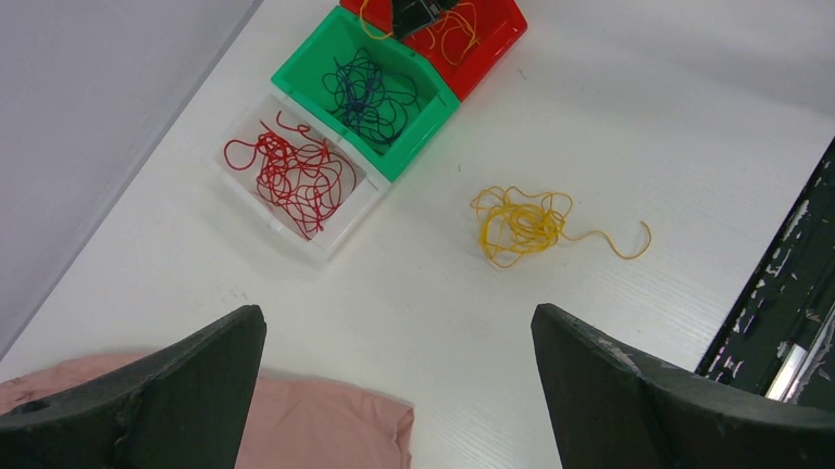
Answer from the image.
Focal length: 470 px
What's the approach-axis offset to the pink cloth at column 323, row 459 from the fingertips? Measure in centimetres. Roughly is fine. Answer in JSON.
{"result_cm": 6}
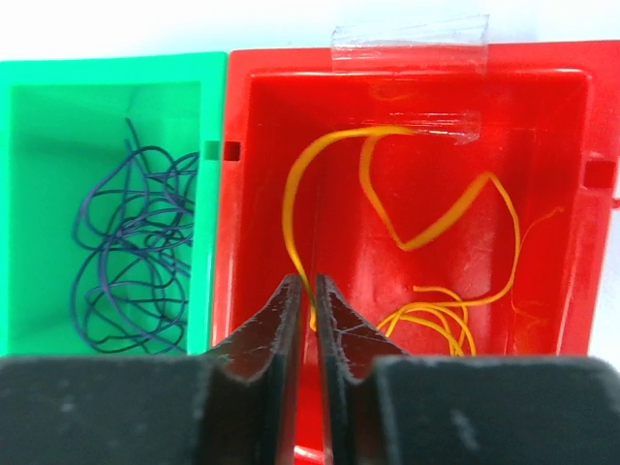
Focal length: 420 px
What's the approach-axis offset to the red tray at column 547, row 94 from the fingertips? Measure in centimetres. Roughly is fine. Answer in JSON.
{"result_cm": 3}
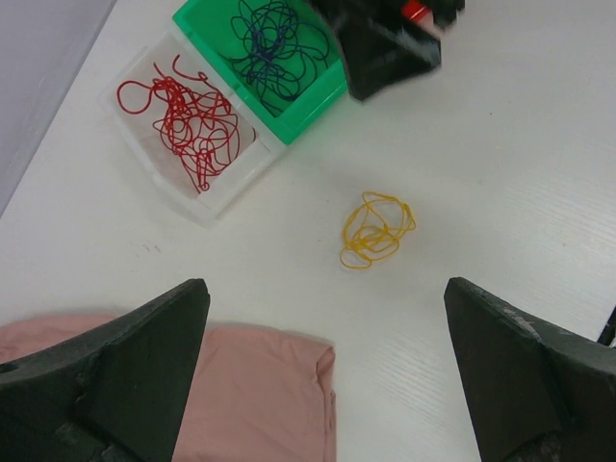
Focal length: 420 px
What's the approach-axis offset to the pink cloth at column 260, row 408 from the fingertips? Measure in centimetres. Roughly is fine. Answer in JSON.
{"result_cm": 5}
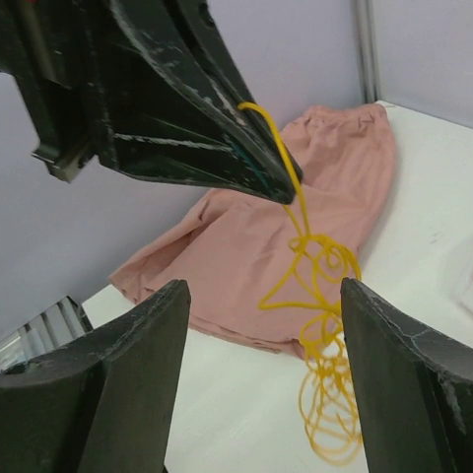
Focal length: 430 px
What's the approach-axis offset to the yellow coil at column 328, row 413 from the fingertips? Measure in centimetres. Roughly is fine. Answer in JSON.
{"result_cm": 6}
